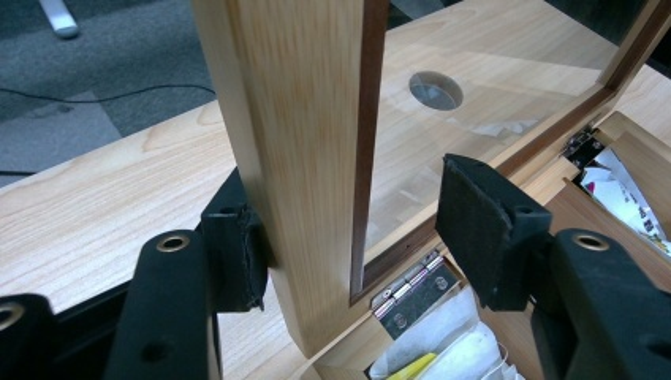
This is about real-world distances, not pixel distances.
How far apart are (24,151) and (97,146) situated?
179 mm

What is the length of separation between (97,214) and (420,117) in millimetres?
240

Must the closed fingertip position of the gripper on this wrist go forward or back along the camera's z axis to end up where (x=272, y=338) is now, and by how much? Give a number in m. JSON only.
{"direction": "forward", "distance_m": 0.070}

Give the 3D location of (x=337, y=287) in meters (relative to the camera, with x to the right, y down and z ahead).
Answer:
(0.001, 0.026, 0.091)

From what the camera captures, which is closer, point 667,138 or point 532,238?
point 532,238

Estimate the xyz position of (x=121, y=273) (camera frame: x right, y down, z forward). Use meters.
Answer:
(-0.118, 0.046, 0.188)

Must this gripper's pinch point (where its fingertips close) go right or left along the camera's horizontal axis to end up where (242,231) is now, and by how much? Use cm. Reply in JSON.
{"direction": "left", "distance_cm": 3.0}

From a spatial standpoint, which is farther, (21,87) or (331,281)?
(21,87)

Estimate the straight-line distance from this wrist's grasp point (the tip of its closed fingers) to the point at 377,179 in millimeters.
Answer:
136

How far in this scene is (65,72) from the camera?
1109mm

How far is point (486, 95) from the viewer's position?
1.017 ft

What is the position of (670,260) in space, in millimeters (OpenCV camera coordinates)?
(149, 31, 152)

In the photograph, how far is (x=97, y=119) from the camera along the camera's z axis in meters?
1.032

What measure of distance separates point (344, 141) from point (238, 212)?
0.030 m

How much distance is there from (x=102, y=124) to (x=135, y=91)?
0.522 feet

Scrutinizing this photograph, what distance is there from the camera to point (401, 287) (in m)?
0.129

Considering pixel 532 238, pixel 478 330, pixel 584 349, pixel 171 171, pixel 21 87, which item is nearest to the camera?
pixel 584 349

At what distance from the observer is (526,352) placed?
14.0cm

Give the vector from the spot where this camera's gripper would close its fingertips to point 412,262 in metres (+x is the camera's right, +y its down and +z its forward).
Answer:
(0.018, 0.024, 0.014)

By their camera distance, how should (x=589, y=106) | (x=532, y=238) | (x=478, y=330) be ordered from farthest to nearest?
(x=589, y=106), (x=478, y=330), (x=532, y=238)

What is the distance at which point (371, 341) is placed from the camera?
0.118 m

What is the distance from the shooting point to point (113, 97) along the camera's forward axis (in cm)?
108.2

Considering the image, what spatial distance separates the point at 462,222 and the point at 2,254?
235mm

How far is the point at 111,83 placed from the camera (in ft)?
3.647

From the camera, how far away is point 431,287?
0.437 ft

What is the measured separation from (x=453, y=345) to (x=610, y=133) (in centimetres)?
15.4

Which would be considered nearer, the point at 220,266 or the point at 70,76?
the point at 220,266
